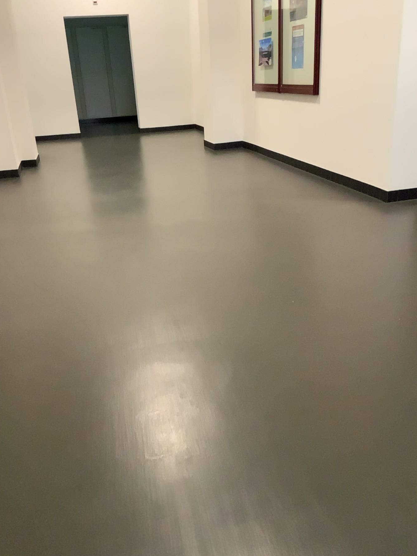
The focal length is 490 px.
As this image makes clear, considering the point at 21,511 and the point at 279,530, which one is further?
the point at 21,511

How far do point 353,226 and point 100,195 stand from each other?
97.9 inches

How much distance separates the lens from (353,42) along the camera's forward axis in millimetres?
4243

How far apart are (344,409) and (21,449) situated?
1091 millimetres

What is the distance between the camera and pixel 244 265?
3.03 metres

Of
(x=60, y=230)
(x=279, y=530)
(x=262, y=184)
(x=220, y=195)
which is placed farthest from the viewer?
(x=262, y=184)

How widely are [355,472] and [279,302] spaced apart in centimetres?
117

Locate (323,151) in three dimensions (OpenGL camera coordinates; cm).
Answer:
(115, 127, -496)

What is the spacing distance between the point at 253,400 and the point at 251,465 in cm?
33

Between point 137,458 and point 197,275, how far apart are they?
1507mm

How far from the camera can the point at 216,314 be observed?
2.45m

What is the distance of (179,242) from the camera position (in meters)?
3.49

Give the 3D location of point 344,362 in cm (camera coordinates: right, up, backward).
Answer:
(54, -34, -199)

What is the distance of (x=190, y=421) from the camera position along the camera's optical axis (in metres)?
1.71

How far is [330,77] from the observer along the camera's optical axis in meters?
4.67

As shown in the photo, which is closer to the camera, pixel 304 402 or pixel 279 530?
pixel 279 530

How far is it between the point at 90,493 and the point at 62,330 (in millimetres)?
1073

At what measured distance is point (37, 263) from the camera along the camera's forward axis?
10.7 ft

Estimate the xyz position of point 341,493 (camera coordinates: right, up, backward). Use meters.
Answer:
(0.37, -0.60, -1.38)

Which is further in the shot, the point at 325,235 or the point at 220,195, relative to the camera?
the point at 220,195

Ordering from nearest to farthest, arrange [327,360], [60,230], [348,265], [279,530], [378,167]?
[279,530] → [327,360] → [348,265] → [60,230] → [378,167]

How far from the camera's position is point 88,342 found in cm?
225

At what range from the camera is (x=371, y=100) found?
4.11 meters
